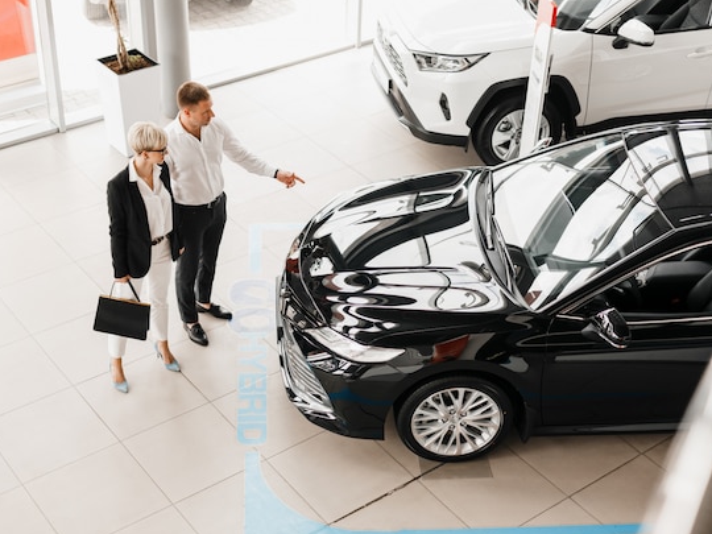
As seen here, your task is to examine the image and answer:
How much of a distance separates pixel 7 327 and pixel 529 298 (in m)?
3.47

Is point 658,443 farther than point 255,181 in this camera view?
No

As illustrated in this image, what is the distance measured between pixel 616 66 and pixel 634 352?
3.35 meters

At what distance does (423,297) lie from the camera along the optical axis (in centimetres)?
505

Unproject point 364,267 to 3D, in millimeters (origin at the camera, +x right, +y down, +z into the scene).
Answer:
(47, 0, 5333)

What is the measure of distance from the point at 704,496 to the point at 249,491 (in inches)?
200

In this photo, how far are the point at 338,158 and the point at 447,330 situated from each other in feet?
12.2

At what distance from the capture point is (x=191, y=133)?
542cm

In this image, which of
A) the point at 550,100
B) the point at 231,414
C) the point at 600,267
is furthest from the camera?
the point at 550,100

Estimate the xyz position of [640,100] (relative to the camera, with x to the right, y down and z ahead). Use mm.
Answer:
(2246, -1313, 7726)

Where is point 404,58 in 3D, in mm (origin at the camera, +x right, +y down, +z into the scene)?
(383, -1659, 7753)

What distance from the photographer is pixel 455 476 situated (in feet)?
17.6

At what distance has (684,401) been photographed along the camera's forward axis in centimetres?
518

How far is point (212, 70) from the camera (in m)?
9.63

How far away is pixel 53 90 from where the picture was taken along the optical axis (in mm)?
8493

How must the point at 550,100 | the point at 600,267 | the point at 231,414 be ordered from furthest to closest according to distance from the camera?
the point at 550,100 → the point at 231,414 → the point at 600,267

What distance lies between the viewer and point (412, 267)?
527 cm

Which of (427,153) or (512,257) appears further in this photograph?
(427,153)

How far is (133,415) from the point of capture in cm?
573

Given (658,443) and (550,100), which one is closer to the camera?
(658,443)

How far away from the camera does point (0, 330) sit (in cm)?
634

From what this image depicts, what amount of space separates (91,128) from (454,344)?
508cm

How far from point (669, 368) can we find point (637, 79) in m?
3.36
